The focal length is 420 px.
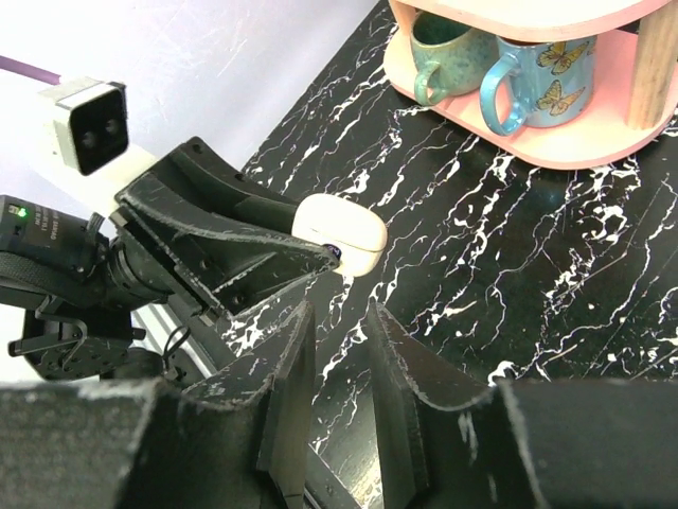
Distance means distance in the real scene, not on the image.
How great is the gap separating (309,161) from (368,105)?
0.409 feet

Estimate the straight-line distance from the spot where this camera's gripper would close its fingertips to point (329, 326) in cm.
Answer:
36.5

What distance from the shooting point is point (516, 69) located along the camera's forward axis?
38.3 centimetres

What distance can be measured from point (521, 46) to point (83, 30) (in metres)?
0.53

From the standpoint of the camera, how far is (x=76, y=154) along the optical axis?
21.6 cm

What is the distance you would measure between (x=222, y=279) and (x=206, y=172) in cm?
6.8

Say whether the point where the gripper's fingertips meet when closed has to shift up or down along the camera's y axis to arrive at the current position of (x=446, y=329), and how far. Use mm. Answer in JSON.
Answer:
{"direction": "down", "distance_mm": 55}

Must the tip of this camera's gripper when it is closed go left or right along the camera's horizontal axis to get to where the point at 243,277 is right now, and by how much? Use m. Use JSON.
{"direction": "left", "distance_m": 0.059}

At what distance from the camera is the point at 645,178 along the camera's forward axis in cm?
41.0

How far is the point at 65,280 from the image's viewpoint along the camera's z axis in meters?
0.27

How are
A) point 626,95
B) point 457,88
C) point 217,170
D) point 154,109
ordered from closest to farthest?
point 217,170
point 626,95
point 457,88
point 154,109

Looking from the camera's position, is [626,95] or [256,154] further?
[256,154]

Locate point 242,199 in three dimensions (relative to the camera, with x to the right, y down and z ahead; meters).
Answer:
(-0.064, -0.037, 0.262)

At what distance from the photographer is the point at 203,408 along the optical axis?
0.04 m

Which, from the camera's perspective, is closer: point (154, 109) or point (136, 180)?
point (136, 180)

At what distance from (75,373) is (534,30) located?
444mm

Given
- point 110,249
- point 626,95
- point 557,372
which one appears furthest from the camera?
point 626,95

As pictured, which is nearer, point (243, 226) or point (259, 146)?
point (243, 226)

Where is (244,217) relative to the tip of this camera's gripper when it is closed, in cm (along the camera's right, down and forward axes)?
(-6.2, -4.6, 11.9)

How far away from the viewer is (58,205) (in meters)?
0.60

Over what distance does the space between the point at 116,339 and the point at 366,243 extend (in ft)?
0.72

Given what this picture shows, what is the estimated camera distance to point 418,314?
46.1 cm

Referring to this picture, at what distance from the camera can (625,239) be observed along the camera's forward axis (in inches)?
15.60

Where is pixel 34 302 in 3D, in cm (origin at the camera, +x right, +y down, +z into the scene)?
(-21.2, 3.0, 28.1)

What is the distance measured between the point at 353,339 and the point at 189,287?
265 mm

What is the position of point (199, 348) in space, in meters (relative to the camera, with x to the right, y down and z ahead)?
(-0.203, 0.127, 0.586)

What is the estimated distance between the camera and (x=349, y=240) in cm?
22.7
